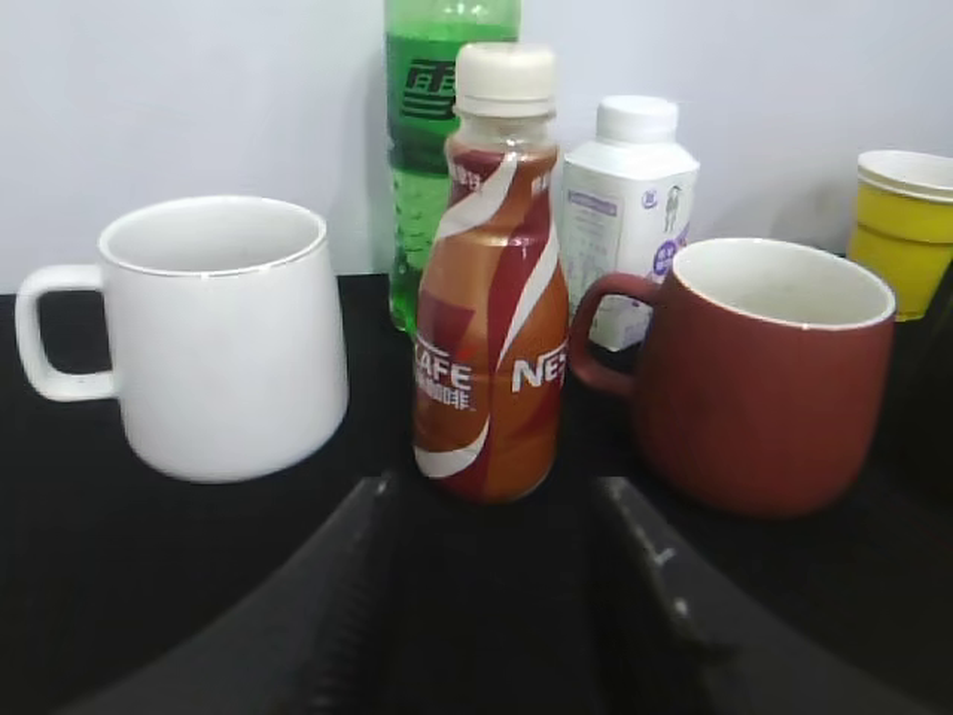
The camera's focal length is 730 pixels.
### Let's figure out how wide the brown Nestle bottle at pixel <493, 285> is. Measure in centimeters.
4.7 cm

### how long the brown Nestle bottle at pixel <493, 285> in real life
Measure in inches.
6.2 in

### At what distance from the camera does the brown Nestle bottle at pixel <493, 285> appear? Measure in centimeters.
23.7 cm

